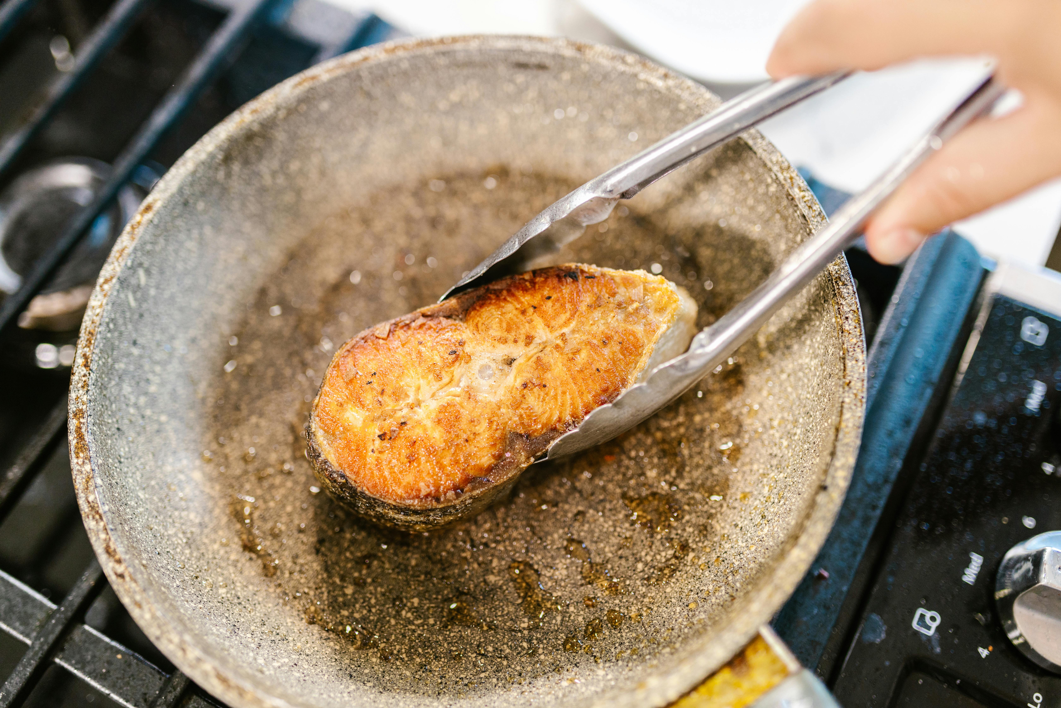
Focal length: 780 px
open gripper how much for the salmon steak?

Approx. 61 mm

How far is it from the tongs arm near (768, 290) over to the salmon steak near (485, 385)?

Approx. 93 mm

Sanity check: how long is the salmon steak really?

Approx. 134 mm

